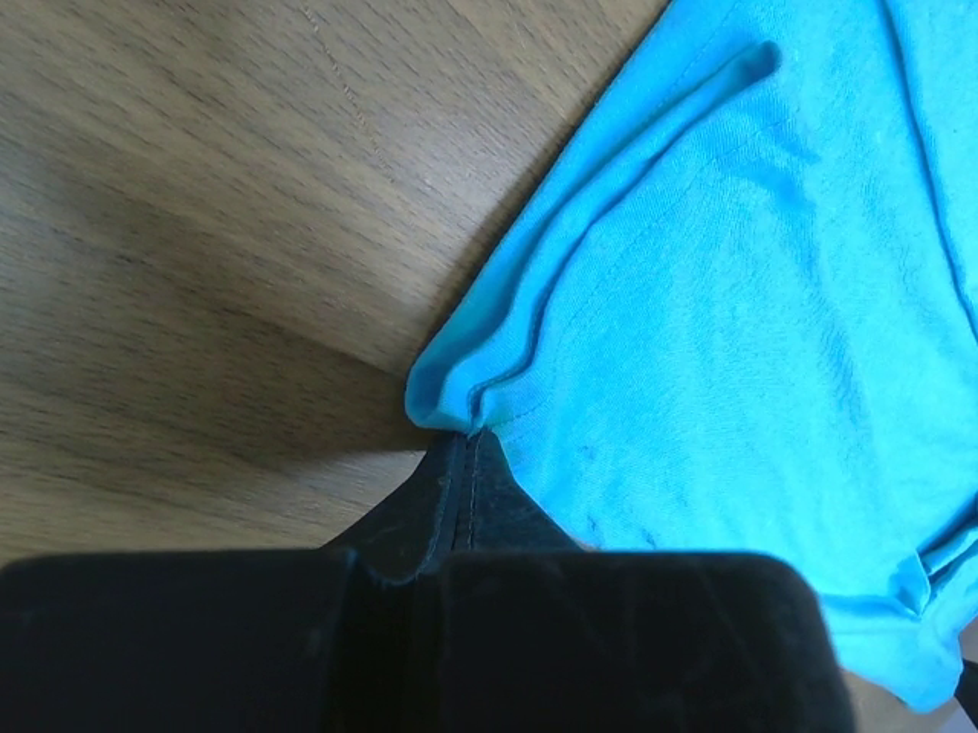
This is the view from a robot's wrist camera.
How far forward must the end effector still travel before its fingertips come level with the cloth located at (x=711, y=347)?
3.9 cm.
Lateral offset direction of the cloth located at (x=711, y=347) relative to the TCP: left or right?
Right.
